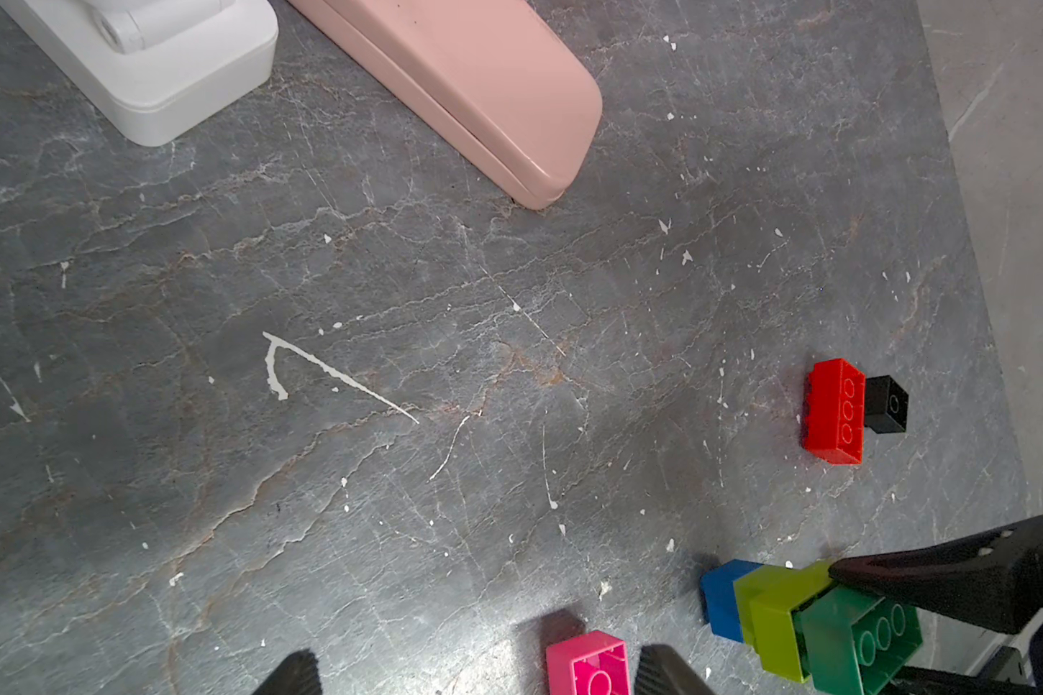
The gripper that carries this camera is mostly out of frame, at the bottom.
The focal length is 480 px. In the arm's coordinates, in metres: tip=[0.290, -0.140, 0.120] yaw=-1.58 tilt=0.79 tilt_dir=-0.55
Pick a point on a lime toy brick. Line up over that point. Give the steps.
Lime toy brick: at (785, 620)
Where the gripper would land: (353, 597)
Offset right in the picture ~ 0.185 m
Offset up in the picture ~ -0.016 m
Picture right, in the arm's axes = (cos(yaw), sin(yaw)) = (cos(-1.58), sin(-1.58)) = (-0.009, -1.000)
Picture up, in the arm's axes = (-sin(yaw), cos(yaw)) = (1.000, -0.009)
Move = offset right * picture right + offset up * picture up = 0.185 * (-0.009, -1.000) + (-0.016) * (1.000, -0.009) = (-0.018, -0.185) m
Goal = tip + move = (0.290, -0.140) + (-0.018, -0.185) = (0.272, -0.325) m
Length of the move = sqrt((-0.018)**2 + (-0.185)**2) = 0.186 m
Lined up before the move (within 0.02 m)? 0.186 >= 0.02, so no
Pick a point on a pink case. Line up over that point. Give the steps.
Pink case: at (465, 77)
Where the gripper would land: (353, 597)
Offset right in the picture ~ 0.029 m
Offset up in the picture ~ 0.199 m
Picture right, in the arm's axes = (cos(yaw), sin(yaw)) = (cos(-1.58), sin(-1.58)) = (-0.009, -1.000)
Picture up, in the arm's axes = (-sin(yaw), cos(yaw)) = (1.000, -0.009)
Move = offset right * picture right + offset up * picture up = 0.029 * (-0.009, -1.000) + 0.199 * (1.000, -0.009) = (0.199, -0.031) m
Goal = tip + move = (0.290, -0.140) + (0.199, -0.031) = (0.489, -0.171) m
Length of the move = sqrt(0.199**2 + (-0.031)**2) = 0.201 m
Lined up before the move (within 0.02 m)? 0.201 >= 0.02, so no
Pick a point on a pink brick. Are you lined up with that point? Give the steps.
Pink brick: at (590, 685)
Where the gripper would land: (353, 597)
Offset right in the picture ~ 0.103 m
Offset up in the picture ~ -0.041 m
Picture right, in the arm's axes = (cos(yaw), sin(yaw)) = (cos(-1.58), sin(-1.58)) = (-0.009, -1.000)
Picture up, in the arm's axes = (-sin(yaw), cos(yaw)) = (1.000, -0.009)
Move = offset right * picture right + offset up * picture up = 0.103 * (-0.009, -1.000) + (-0.041) * (1.000, -0.009) = (-0.042, -0.103) m
Goal = tip + move = (0.290, -0.140) + (-0.042, -0.103) = (0.248, -0.243) m
Length of the move = sqrt((-0.042)**2 + (-0.103)**2) = 0.111 m
Lined up (within 0.02 m)? 0.111 >= 0.02, so no
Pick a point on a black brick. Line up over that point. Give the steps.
Black brick: at (889, 404)
Where the gripper would land: (353, 597)
Offset right in the picture ~ 0.388 m
Offset up in the picture ~ 0.102 m
Picture right, in the arm's axes = (cos(yaw), sin(yaw)) = (cos(-1.58), sin(-1.58)) = (-0.009, -1.000)
Picture up, in the arm's axes = (-sin(yaw), cos(yaw)) = (1.000, -0.009)
Move = offset right * picture right + offset up * picture up = 0.388 * (-0.009, -1.000) + 0.102 * (1.000, -0.009) = (0.099, -0.389) m
Goal = tip + move = (0.290, -0.140) + (0.099, -0.389) = (0.389, -0.529) m
Length of the move = sqrt(0.099**2 + (-0.389)**2) = 0.401 m
Lined up before the move (within 0.02 m)? 0.401 >= 0.02, so no
